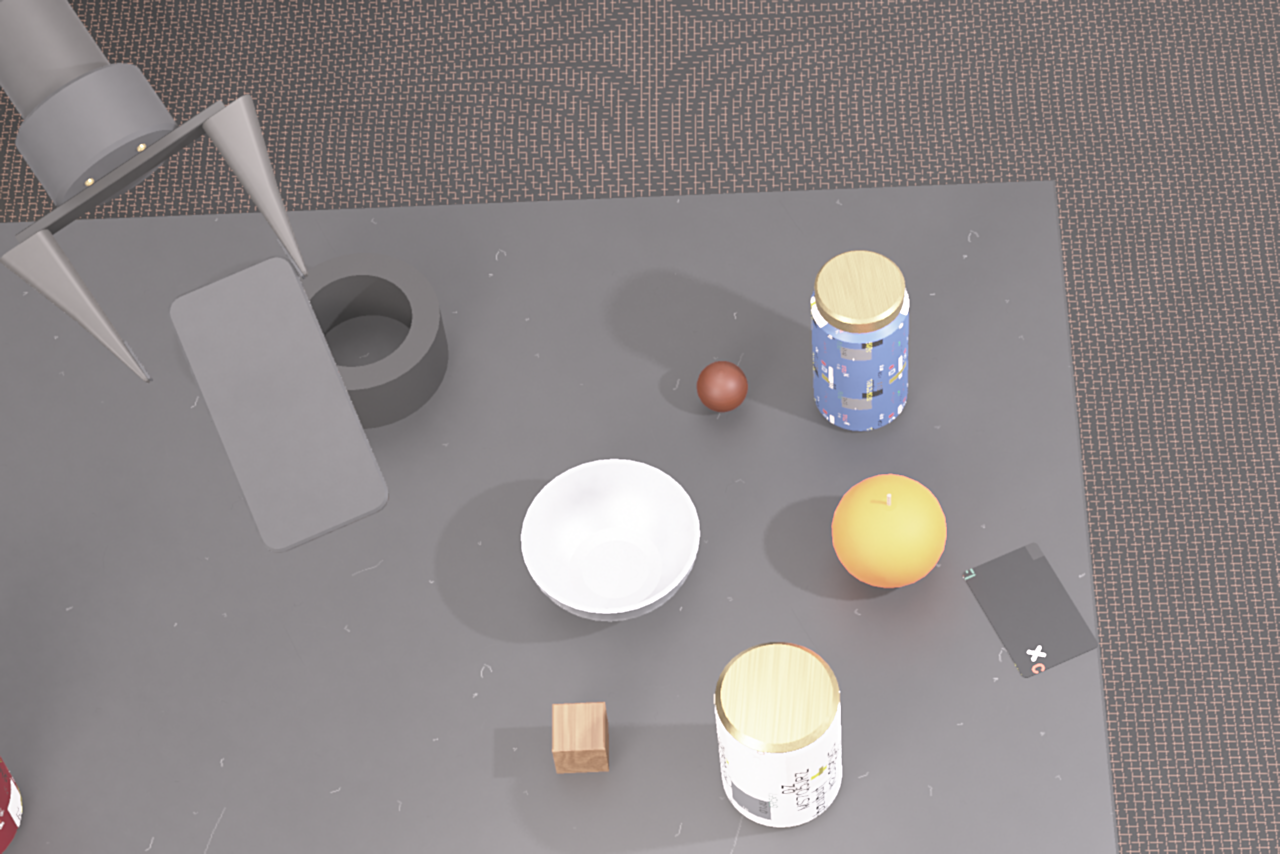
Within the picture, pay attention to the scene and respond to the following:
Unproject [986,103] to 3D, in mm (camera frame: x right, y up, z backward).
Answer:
(386, 361, -3250)

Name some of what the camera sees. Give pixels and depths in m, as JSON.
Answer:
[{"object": "jar", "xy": [860, 340], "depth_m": 1.857}]

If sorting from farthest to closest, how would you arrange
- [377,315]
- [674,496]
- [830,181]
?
1. [830,181]
2. [377,315]
3. [674,496]

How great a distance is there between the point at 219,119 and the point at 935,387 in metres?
0.580

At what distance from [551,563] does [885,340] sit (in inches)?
10.24

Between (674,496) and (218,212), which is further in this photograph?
(218,212)

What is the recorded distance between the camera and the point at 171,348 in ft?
6.648

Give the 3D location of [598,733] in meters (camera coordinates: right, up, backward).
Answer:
(-0.026, -0.190, -1.804)

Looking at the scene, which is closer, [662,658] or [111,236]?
[662,658]

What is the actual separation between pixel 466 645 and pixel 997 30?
1626 mm

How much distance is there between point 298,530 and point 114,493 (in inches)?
16.77

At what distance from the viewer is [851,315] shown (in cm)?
184.5

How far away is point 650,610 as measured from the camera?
1.850m

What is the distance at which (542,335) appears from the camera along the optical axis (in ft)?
6.596

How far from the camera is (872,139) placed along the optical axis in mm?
3233

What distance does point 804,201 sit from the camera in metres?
2.058

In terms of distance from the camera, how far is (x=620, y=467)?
1896 millimetres

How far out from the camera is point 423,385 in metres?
1.970
